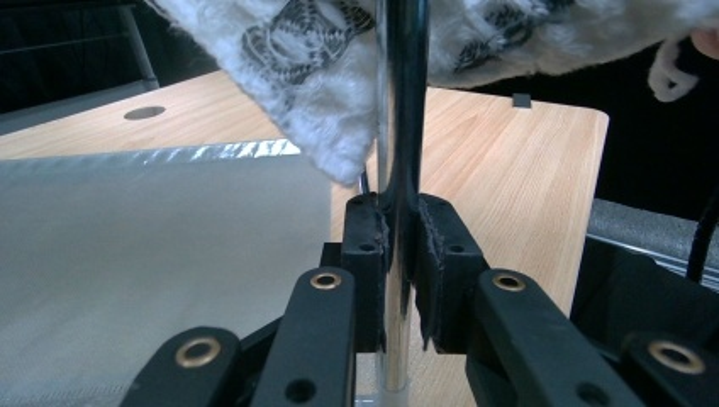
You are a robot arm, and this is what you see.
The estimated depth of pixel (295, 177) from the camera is 32.2cm.
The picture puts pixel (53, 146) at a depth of 40.4cm.
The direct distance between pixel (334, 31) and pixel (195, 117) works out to 41.1cm.
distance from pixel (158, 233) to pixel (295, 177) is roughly 11.5cm
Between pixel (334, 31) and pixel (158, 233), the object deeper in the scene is pixel (158, 233).
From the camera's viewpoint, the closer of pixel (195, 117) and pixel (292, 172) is pixel (292, 172).
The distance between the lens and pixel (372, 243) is 8.1cm.
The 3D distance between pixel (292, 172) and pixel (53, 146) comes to 29.2cm.
